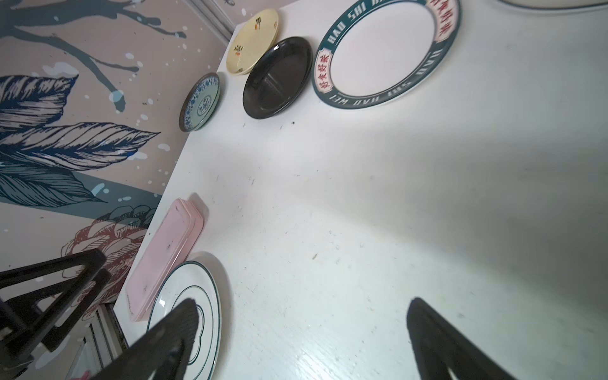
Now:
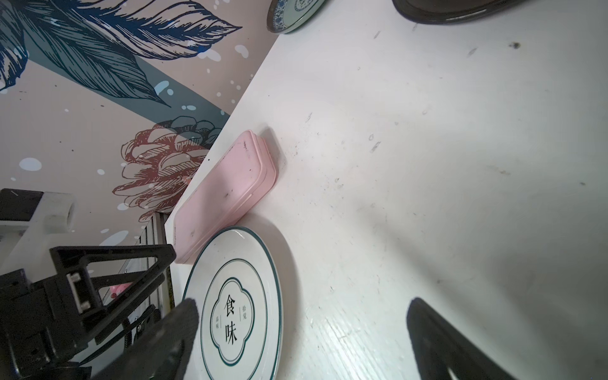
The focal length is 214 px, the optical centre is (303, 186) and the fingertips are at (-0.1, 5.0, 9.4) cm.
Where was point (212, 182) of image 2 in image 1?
[155, 243]
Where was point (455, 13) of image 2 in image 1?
[272, 111]
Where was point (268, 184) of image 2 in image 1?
[199, 227]
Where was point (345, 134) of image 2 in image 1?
[238, 181]
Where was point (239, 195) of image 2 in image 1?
[178, 242]
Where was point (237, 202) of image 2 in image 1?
[178, 246]
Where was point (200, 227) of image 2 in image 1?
[151, 280]
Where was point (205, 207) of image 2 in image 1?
[152, 263]
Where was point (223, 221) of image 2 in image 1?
[171, 266]
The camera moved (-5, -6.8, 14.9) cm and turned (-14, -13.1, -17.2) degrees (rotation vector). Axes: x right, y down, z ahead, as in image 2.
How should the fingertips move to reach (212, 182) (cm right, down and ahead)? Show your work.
Same point in image 1: (155, 243)
Lens distortion: small, but non-square pixels can throw off triangulation
Depth ~ 29.6 cm
Right of the camera = (x - centre x) * depth / focal length = (212 - 303) * 29.6 / 214 = -12.6 cm
Down from the camera = (y - centre y) * depth / focal length = (182 - 186) * 29.6 / 214 = -0.6 cm
Offset = (right, down, depth) - fingertips = (-12.6, -0.6, 29.6) - (-0.1, 5.0, 9.4) = (-12.5, -5.6, 20.2) cm
Between the fingers? no
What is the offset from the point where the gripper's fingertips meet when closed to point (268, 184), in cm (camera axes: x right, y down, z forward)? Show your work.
Same point in image 1: (199, 227)
Lens distortion: small, but non-square pixels can throw off triangulation
Depth ~ 25.5 cm
Right of the camera = (x - centre x) * depth / focal length = (268 - 303) * 25.5 / 214 = -4.2 cm
Down from the camera = (y - centre y) * depth / focal length = (184 - 186) * 25.5 / 214 = -0.2 cm
Offset = (right, down, depth) - fingertips = (-4.2, -0.2, 25.5) - (-0.1, 5.0, 9.4) = (-4.1, -5.2, 16.1) cm
Between the fingers? no
